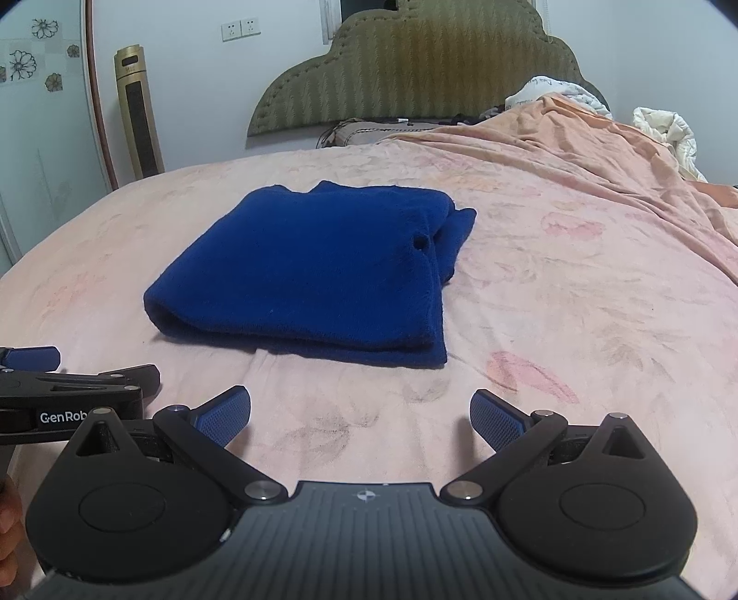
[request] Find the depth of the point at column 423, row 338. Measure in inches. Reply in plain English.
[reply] The distance from the camera to the point at column 423, row 338 is 7.7 inches.
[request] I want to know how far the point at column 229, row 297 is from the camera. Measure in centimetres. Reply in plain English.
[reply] The point at column 229, row 297 lies at roughly 22.7 centimetres from the camera.
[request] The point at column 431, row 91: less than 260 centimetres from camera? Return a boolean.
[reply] True
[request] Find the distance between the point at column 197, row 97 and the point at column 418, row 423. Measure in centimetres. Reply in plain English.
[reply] The Euclidean distance from the point at column 197, row 97 to the point at column 418, row 423 measures 164.5 centimetres.
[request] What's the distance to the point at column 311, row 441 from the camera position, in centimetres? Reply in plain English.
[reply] The distance from the camera to the point at column 311, row 441 is 16.5 centimetres.
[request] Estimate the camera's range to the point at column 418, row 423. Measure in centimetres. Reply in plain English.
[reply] From the viewpoint of this photo, the point at column 418, row 423 is 16.9 centimetres away.
